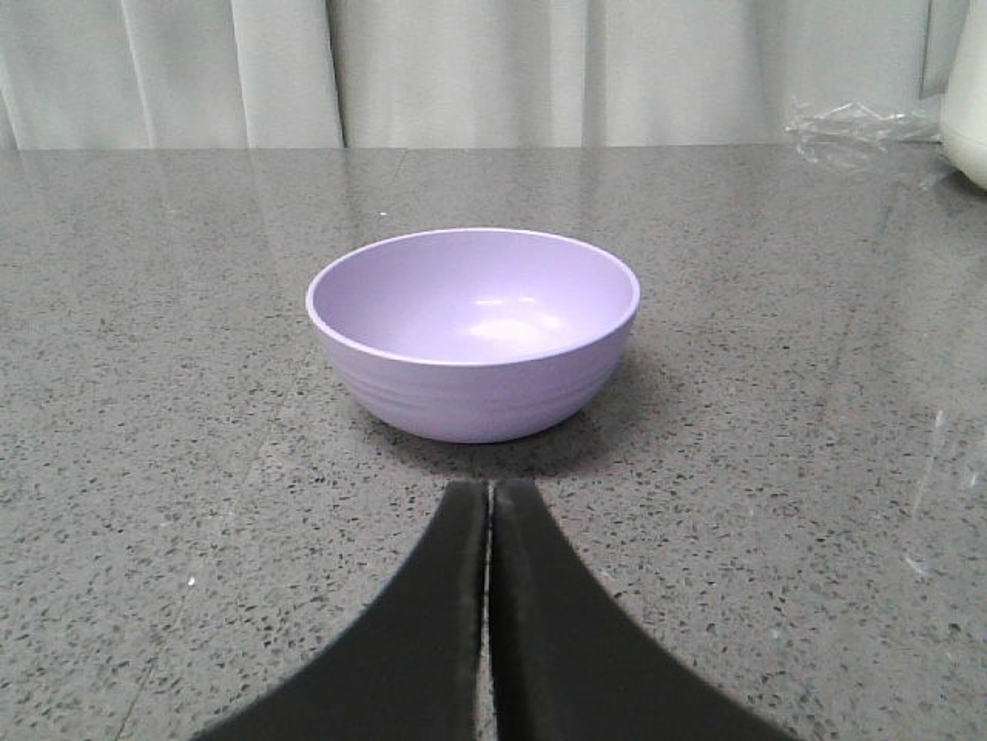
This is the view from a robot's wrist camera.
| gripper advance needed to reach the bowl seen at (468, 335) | 9in |
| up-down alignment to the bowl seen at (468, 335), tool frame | down by 2in |
